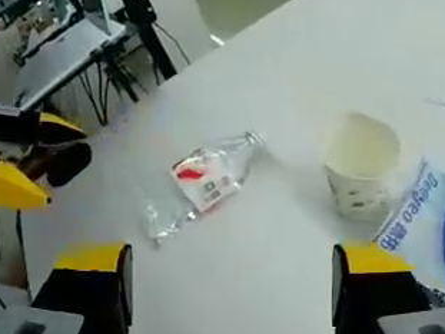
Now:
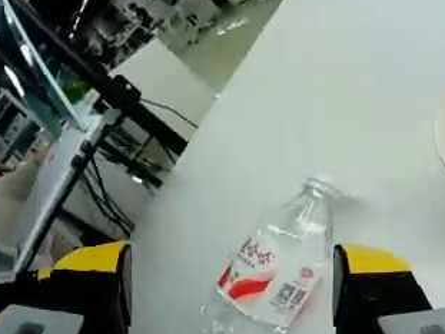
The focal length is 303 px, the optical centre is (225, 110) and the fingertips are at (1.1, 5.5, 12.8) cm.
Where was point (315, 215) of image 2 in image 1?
[244, 153]
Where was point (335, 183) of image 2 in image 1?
[266, 140]
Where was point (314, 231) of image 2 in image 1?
[239, 162]
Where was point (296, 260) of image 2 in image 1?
[223, 171]
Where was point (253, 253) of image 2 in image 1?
[200, 155]
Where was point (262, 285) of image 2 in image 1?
[198, 176]
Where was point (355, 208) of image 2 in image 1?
[270, 161]
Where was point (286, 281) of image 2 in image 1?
[212, 180]
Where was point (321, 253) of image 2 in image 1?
[239, 177]
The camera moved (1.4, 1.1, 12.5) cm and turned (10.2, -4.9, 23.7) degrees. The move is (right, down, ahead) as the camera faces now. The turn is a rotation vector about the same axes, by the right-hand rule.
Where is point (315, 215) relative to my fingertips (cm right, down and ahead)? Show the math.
Match in image 1: (244, 153)
Lens distortion: too large to triangulate
Estimated depth ≈ 18.8 cm
Right of the camera ≈ 6.0 cm
Down from the camera ≈ 7.0 cm
From the fingertips = (right, down, depth) - fingertips = (6.0, 7.0, 18.8) - (1.1, 5.5, 12.8) = (4.9, 1.5, 6.0) cm
Would the fingertips close on that exact spot? no
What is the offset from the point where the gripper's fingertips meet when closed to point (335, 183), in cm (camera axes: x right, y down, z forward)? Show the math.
Match in image 1: (266, 140)
Lens distortion: too large to triangulate
Estimated depth ≈ 24.2 cm
Right of the camera ≈ 9.4 cm
Down from the camera ≈ 6.2 cm
From the fingertips = (right, down, depth) - fingertips = (9.4, 6.2, 24.2) - (1.1, 5.5, 12.8) = (8.3, 0.7, 11.4) cm
Would the fingertips close on that exact spot? no
